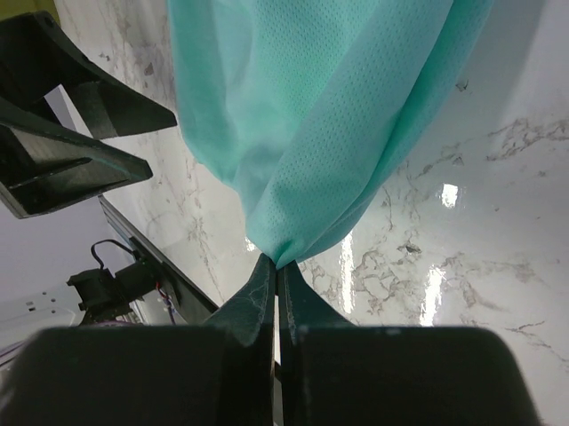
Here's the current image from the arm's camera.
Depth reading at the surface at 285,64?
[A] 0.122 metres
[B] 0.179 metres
B
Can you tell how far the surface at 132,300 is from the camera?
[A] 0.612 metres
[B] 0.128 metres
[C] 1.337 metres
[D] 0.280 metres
A
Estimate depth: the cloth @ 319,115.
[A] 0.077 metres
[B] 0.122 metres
B
